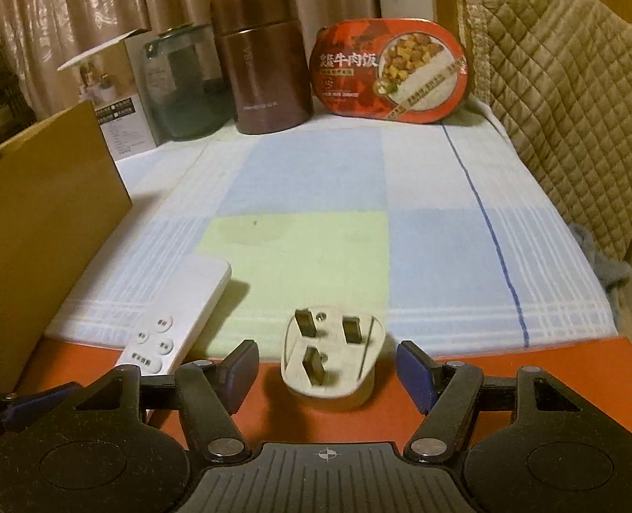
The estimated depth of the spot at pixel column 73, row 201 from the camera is 25.2 cm.
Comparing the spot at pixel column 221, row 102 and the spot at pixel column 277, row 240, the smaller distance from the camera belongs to the spot at pixel column 277, row 240.
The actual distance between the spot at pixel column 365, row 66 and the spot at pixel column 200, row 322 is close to 35.3 cm.
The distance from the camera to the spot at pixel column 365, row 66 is 37.7 cm.
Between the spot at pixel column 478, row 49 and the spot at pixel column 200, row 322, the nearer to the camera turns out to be the spot at pixel column 200, row 322.
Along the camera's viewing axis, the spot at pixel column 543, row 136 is 41.5 cm out.
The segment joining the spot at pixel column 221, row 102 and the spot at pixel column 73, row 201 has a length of 27.5 cm.
